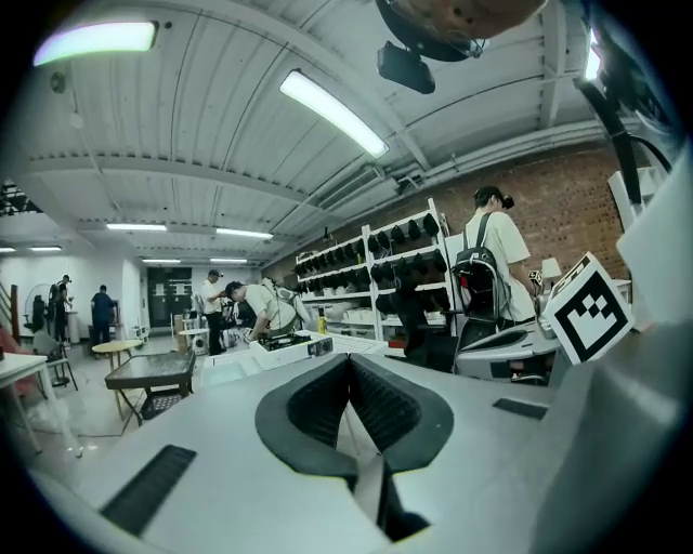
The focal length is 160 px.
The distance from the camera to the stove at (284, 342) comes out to 0.7 m.
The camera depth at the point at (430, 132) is 1.6 m.
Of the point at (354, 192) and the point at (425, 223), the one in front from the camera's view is the point at (425, 223).
